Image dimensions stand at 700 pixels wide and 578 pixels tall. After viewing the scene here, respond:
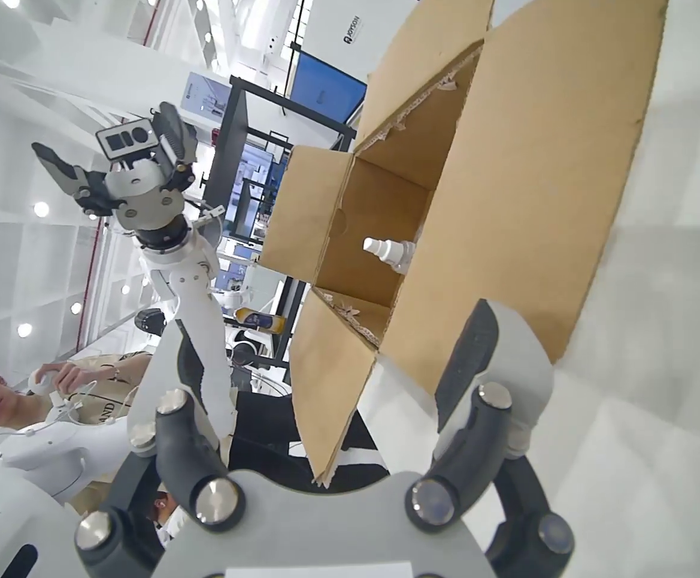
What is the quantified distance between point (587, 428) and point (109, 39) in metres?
4.28

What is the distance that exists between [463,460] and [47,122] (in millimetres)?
5056

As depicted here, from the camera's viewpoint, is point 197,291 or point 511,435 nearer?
point 511,435

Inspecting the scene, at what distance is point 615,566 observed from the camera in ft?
0.56

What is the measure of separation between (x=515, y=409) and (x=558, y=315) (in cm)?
6.4

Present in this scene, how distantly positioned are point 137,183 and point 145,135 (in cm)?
9.6

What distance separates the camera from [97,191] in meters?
0.26

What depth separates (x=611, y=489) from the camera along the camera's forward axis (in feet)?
0.62

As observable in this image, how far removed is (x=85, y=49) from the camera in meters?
2.47

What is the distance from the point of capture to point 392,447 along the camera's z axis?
42.2 centimetres

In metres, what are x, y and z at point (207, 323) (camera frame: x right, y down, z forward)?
(-0.217, 0.056, 0.428)

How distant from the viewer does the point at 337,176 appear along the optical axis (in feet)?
1.59

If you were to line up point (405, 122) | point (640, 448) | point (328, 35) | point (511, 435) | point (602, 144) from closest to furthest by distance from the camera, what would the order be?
point (511, 435) < point (602, 144) < point (640, 448) < point (405, 122) < point (328, 35)

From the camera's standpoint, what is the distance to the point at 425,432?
37.2 cm

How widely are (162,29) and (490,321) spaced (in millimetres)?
5544

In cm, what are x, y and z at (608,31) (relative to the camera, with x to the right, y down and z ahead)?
(11.3, -11.2, 11.4)

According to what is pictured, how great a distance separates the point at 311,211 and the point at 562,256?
0.42 metres

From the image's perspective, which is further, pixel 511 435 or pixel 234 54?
pixel 234 54

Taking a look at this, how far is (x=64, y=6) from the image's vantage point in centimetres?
248.5

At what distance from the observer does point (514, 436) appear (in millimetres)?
75

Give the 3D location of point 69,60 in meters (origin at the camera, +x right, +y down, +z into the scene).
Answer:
(-2.750, -2.248, 2.450)

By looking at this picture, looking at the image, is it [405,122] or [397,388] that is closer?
[405,122]

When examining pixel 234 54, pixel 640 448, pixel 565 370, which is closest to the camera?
pixel 640 448
